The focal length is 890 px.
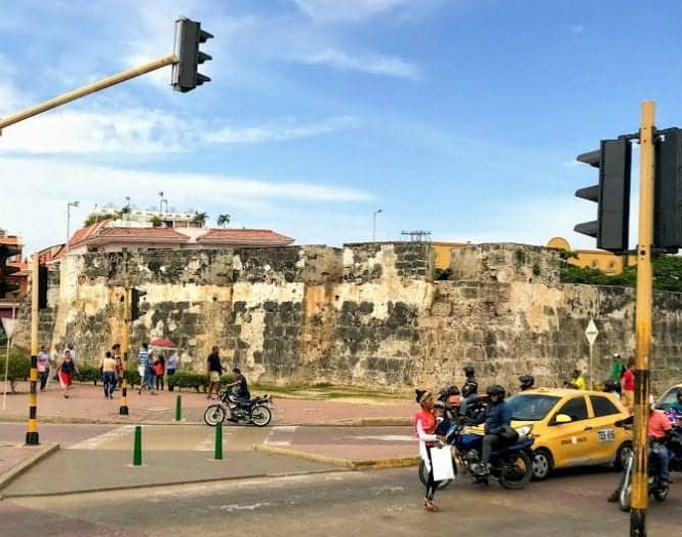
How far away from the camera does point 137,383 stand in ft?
95.8

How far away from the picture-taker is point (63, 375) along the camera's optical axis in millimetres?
26424

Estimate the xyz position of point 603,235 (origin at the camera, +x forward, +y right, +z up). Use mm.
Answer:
(6918, 2043, 255)

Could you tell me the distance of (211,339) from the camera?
3136cm

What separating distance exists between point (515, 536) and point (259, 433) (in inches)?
410

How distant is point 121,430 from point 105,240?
55582mm

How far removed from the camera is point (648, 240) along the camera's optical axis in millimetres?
6815

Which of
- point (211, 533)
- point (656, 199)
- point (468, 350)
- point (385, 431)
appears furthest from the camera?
point (468, 350)

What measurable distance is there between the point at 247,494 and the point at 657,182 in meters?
7.21

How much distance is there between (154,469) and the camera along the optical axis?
44.2ft

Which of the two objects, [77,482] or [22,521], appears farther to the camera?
[77,482]

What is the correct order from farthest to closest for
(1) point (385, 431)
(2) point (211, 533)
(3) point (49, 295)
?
(3) point (49, 295) > (1) point (385, 431) > (2) point (211, 533)

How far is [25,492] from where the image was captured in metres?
11.3

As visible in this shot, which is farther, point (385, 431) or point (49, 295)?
point (49, 295)

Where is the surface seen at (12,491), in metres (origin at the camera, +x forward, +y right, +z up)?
(11.37, -4.22, -2.86)

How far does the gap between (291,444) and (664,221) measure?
1181 cm

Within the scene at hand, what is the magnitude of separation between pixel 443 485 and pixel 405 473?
287cm

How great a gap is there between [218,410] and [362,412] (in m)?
4.33

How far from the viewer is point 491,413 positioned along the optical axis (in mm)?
12854

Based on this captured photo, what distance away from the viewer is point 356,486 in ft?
41.7

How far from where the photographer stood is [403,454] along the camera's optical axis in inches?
619

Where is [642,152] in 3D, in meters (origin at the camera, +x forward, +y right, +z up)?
(6.98, 2.37, 0.91)

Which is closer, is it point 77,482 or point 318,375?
point 77,482
